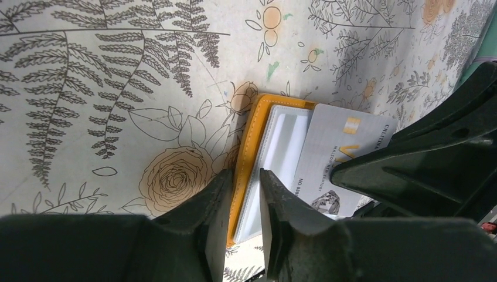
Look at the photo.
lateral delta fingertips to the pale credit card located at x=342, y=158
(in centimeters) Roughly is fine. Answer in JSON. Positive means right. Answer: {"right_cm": 7}
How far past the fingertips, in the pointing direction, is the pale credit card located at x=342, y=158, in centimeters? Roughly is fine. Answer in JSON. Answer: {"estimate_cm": 2}
